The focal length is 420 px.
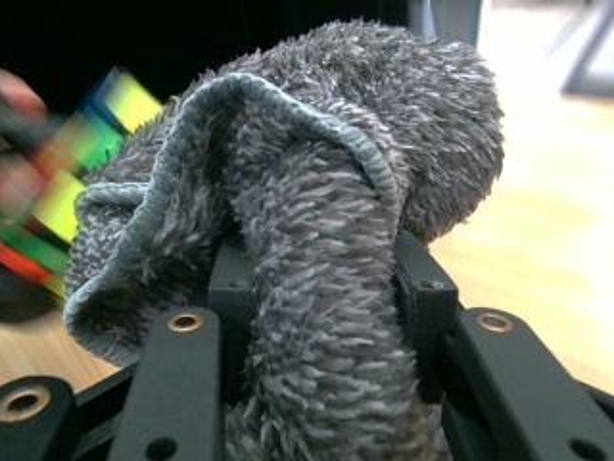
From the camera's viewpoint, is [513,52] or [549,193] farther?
[513,52]

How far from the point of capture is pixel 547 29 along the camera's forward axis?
7.827ft

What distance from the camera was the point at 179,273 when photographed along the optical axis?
0.089 meters

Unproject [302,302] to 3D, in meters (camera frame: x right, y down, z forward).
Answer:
(-0.001, 0.012, 0.070)

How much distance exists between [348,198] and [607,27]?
192.4 cm

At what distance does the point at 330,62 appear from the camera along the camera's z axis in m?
0.095

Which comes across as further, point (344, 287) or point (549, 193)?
point (549, 193)

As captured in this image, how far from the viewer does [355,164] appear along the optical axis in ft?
0.254

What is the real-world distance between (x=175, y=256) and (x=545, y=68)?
2.355m

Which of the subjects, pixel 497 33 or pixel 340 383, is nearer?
pixel 340 383

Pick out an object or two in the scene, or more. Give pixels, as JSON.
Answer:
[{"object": "cube", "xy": [77, 185]}]

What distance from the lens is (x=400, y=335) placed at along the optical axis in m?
0.074

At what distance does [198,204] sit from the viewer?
0.280ft

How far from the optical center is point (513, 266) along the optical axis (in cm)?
28.1

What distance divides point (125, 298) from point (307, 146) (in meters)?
0.052

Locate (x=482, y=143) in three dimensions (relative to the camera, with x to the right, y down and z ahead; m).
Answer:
(0.041, -0.020, 0.100)

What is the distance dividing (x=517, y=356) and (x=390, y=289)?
2.2 centimetres

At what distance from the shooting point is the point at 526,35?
237.8 cm
